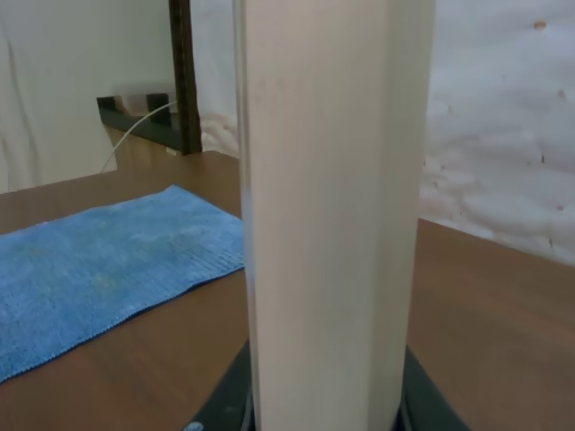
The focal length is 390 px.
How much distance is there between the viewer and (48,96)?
4.961 feet

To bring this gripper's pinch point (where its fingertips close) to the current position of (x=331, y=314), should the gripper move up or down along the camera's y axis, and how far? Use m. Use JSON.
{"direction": "up", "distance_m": 0.017}

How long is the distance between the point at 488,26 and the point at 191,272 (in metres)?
0.430

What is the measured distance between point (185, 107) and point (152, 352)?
77.8cm

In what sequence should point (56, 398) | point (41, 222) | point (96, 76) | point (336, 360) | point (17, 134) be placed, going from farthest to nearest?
point (96, 76), point (17, 134), point (41, 222), point (56, 398), point (336, 360)

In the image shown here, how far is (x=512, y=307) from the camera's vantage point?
1.161 feet

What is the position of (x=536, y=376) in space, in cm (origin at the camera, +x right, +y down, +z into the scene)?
(18.8, 12.2, 27.8)

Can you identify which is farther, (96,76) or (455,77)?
(96,76)

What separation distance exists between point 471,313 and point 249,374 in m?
0.340

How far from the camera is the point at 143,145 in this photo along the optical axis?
141.7 cm

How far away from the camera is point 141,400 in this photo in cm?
28.7

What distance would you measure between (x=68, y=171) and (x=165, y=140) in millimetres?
613

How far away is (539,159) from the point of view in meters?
0.413

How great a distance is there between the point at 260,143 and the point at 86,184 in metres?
0.780

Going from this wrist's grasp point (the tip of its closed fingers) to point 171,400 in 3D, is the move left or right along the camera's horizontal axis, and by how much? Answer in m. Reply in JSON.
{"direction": "left", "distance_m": 0.090}

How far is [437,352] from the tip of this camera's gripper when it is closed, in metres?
0.252

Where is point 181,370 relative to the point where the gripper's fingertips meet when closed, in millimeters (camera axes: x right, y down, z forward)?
(-90, 89, 212)

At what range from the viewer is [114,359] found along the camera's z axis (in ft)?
1.073

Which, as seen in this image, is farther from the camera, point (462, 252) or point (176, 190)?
point (176, 190)

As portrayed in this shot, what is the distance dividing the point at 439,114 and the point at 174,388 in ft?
1.404

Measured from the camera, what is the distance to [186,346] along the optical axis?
1.097ft

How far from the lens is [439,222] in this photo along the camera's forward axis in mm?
529

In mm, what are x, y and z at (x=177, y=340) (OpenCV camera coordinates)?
(-93, 107, 343)

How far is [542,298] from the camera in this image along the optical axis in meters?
0.362

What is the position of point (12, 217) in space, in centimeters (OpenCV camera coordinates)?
(-40.4, 0.3, 61.3)

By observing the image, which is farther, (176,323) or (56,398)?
(176,323)

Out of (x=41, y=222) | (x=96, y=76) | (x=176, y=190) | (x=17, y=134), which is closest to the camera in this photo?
(x=41, y=222)
